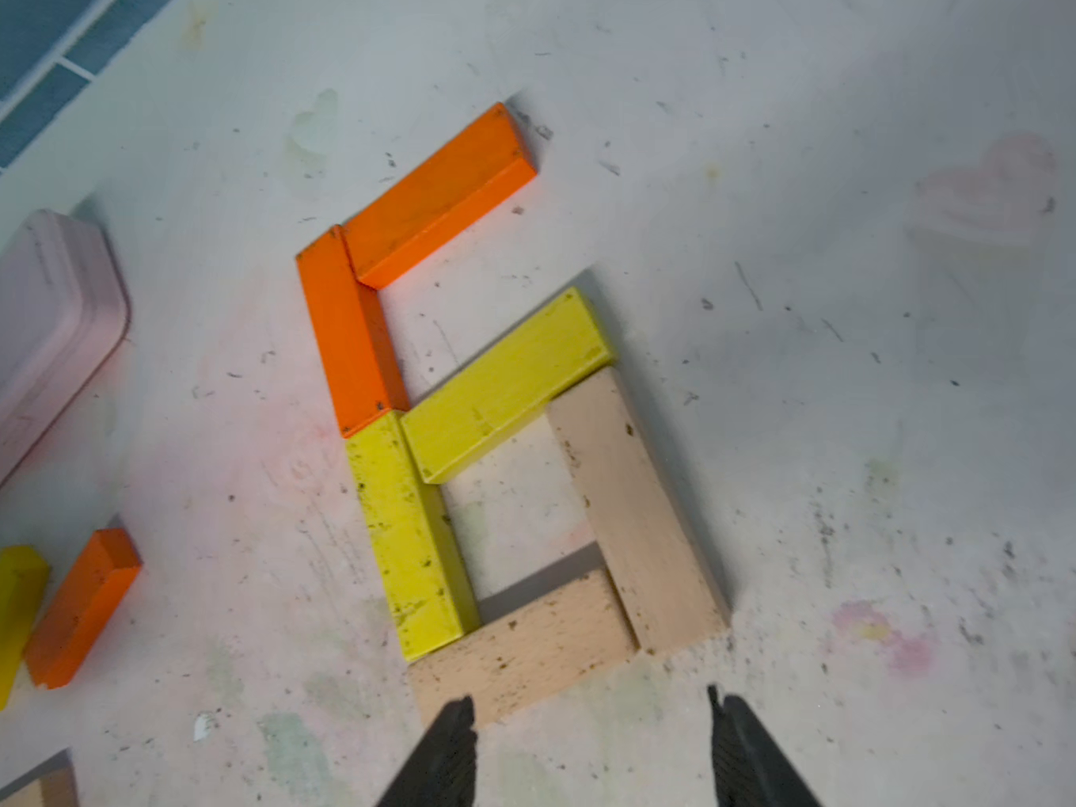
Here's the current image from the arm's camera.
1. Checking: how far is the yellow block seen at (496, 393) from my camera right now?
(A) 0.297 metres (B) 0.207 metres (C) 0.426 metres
B
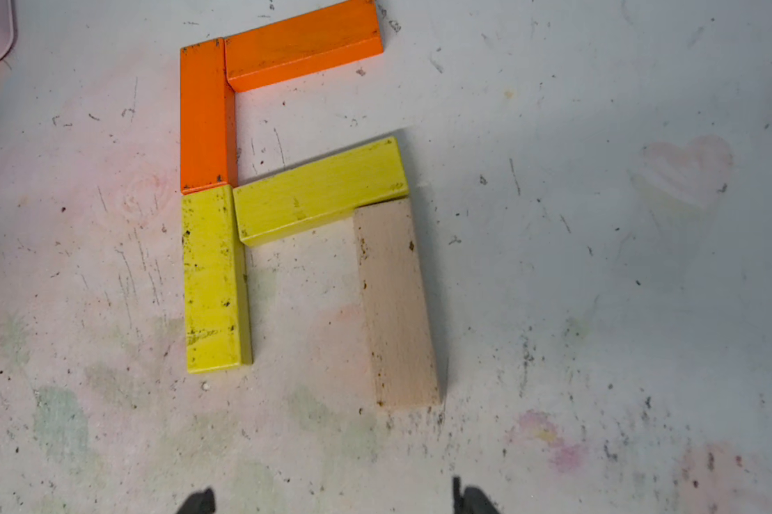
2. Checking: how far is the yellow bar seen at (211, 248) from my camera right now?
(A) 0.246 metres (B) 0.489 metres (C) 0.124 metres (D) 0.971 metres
A
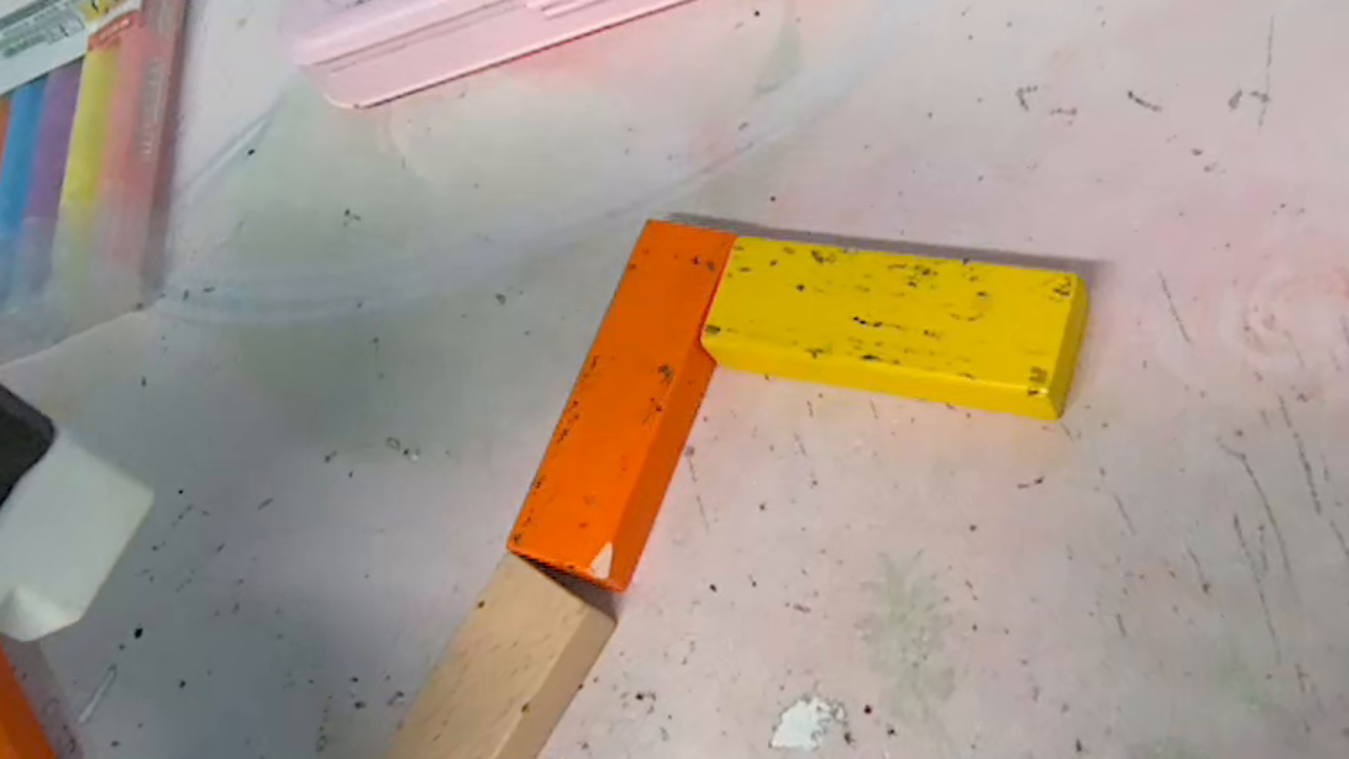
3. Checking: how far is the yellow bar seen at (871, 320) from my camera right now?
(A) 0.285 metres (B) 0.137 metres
A
